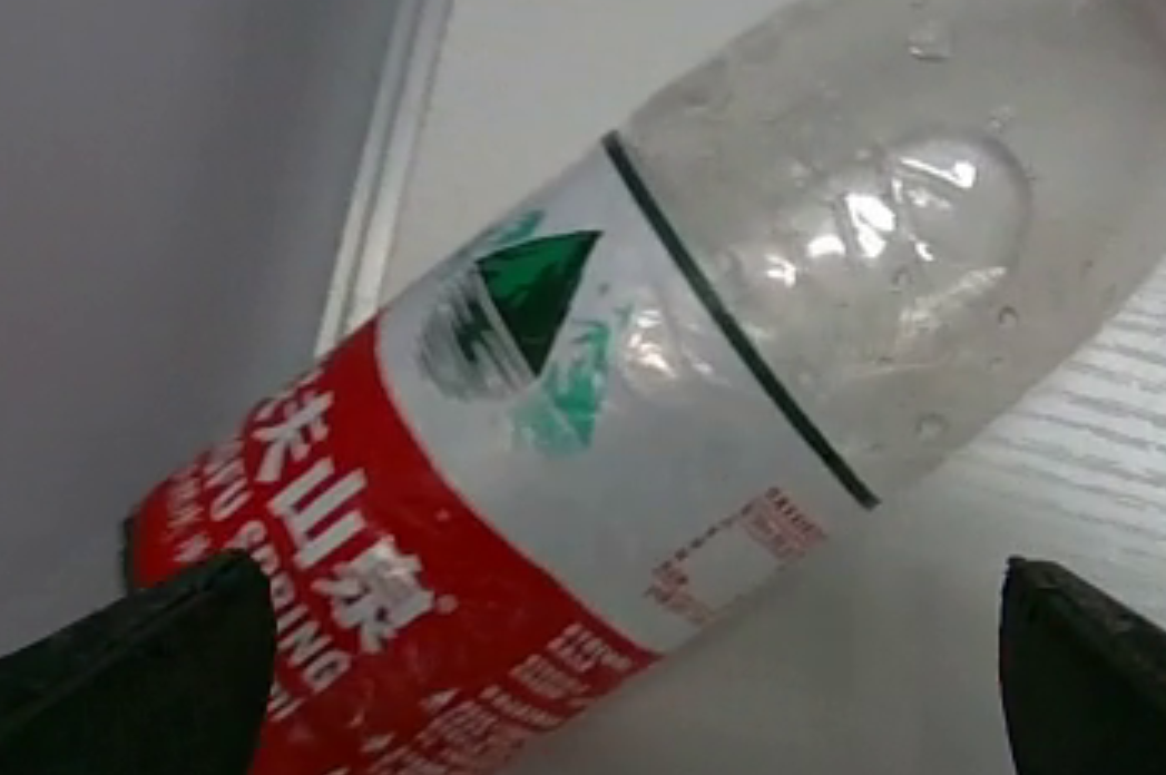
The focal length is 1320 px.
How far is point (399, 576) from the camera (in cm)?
15.9
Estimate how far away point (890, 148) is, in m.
0.157
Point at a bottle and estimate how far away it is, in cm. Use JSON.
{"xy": [846, 242], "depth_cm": 15.6}
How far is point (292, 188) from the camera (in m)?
0.248
